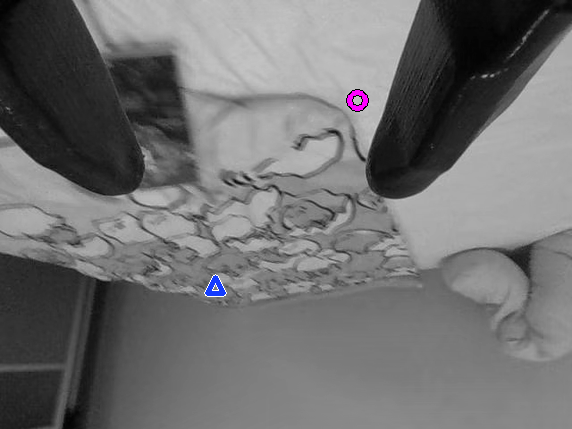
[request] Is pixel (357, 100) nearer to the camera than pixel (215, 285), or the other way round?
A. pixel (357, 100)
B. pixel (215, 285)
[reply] A
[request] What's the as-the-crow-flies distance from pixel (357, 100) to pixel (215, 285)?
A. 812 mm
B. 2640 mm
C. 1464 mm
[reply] A
